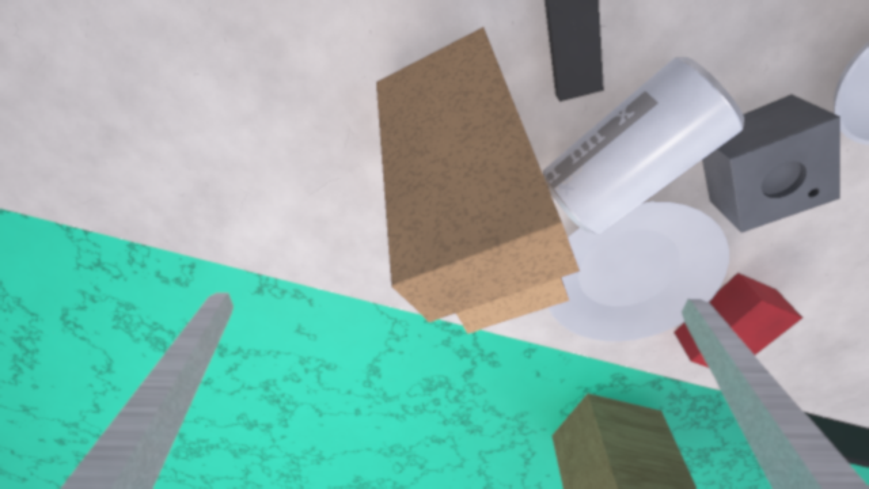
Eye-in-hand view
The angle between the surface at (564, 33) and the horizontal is 0 deg.
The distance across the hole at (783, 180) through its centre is 30 mm.
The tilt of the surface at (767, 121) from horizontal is 90 deg.
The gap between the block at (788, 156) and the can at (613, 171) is 10 mm.
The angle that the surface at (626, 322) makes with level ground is 22 deg.
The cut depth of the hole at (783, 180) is 7 mm.
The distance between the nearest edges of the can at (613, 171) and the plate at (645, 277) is 7 mm.
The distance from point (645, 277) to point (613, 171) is 171 mm.
